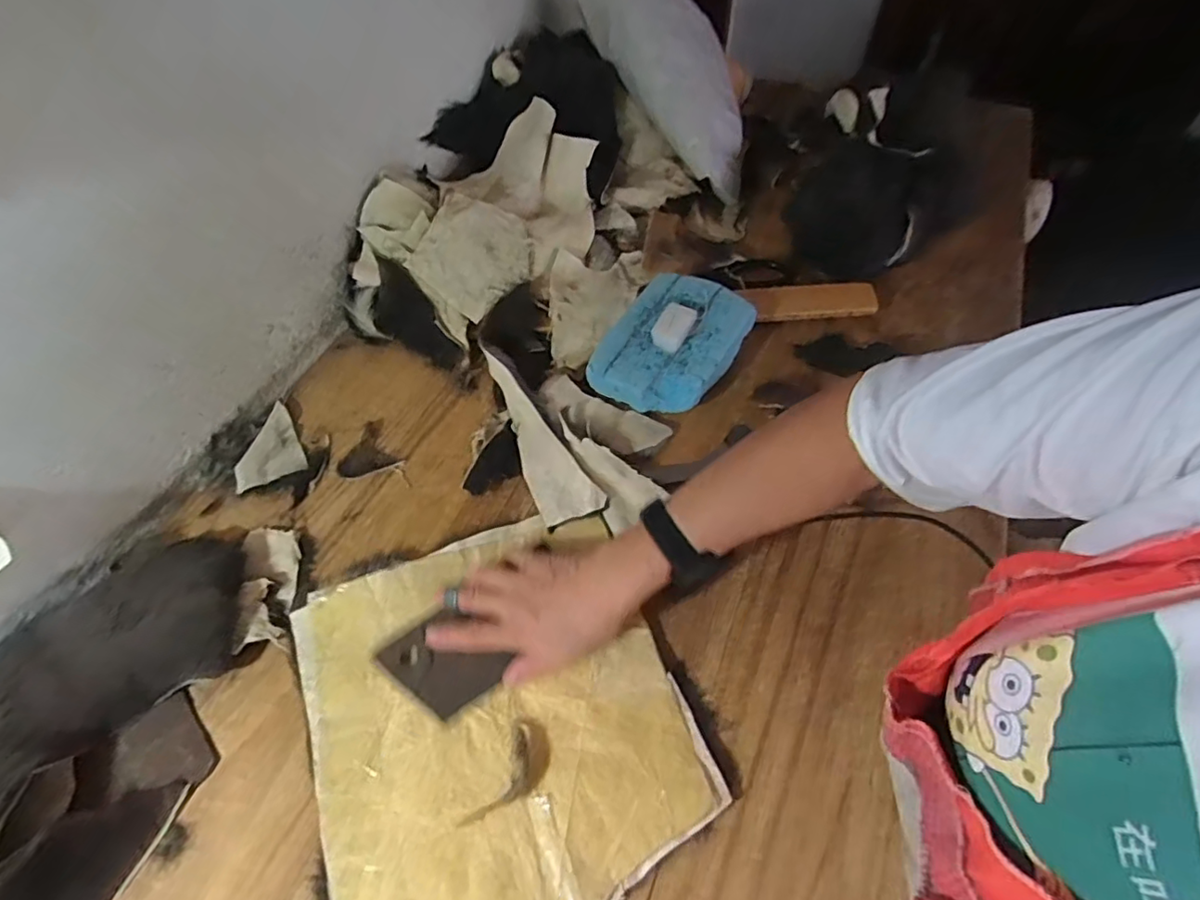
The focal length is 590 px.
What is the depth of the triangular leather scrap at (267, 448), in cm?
64.7
